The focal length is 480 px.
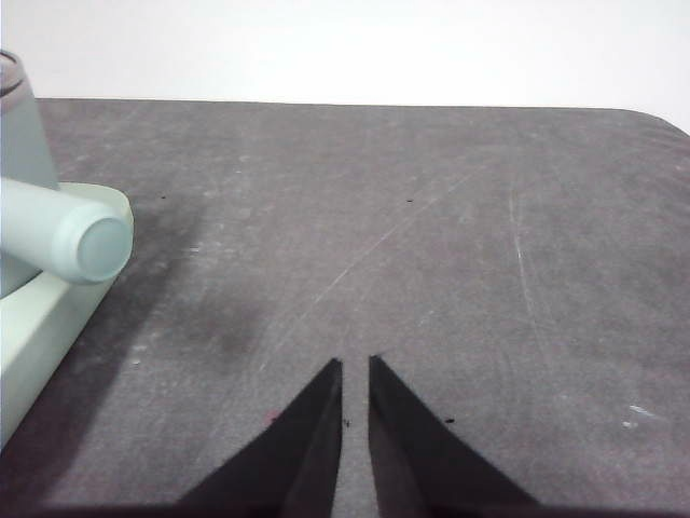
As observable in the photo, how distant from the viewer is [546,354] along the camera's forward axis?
293 mm

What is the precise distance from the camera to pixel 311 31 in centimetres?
64.1

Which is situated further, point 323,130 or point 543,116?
point 543,116

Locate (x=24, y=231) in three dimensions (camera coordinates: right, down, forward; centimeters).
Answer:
(-12.2, -1.0, 18.0)

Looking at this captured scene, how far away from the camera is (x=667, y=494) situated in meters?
0.221

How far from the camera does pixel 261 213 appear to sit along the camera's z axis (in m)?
0.424

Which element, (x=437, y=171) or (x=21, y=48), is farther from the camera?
(x=21, y=48)

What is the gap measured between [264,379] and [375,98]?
0.513m

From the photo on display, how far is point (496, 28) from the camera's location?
0.639m

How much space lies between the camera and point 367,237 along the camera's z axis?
0.395 m

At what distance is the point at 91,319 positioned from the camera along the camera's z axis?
0.999 ft

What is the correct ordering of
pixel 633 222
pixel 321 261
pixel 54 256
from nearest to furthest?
pixel 54 256
pixel 321 261
pixel 633 222

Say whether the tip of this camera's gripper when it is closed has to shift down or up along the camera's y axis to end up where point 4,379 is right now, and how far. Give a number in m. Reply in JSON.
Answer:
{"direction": "down", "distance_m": 0.020}

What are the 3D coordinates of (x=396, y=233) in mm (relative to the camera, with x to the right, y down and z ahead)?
(35, -20, 401)

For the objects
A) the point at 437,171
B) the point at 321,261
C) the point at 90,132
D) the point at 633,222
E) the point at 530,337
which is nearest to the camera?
the point at 530,337

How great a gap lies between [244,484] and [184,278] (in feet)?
0.953

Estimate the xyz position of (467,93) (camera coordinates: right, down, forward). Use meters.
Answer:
(0.159, -0.229, 0.681)

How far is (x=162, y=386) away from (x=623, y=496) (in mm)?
232

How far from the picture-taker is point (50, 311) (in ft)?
0.761

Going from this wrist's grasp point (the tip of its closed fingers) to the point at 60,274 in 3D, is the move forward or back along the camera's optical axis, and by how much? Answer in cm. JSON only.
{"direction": "forward", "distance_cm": 5.3}

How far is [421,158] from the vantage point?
0.537 m

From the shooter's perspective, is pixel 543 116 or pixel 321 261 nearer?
pixel 321 261

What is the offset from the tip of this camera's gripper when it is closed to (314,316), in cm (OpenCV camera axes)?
(-2.7, 0.9, 19.1)

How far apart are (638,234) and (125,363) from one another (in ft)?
1.313

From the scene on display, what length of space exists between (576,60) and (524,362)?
1.747ft

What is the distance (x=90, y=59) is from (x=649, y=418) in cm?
73.3

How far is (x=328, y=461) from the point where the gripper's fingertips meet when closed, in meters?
0.030
